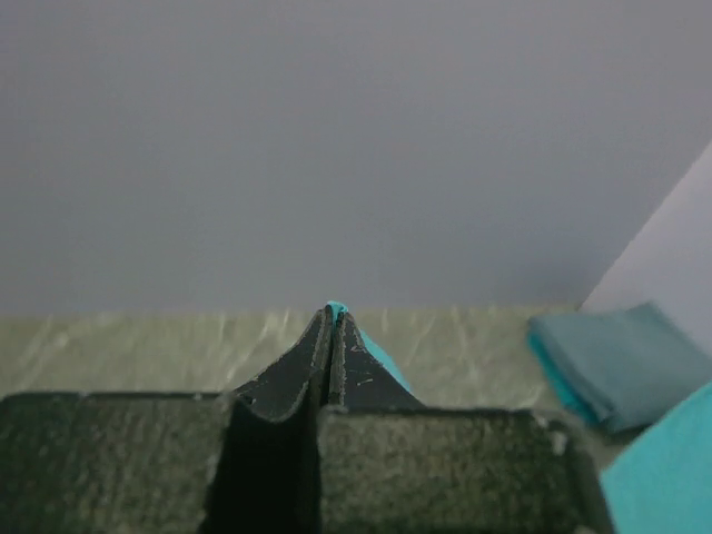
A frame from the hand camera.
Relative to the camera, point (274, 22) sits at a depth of 45.8 cm.
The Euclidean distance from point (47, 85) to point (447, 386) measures 64.5 cm.
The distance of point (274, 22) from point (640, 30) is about 49.5 cm.
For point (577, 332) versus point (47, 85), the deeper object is point (577, 332).
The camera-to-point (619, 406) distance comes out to 64.4 cm.
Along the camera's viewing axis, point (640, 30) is 58.6 cm out.
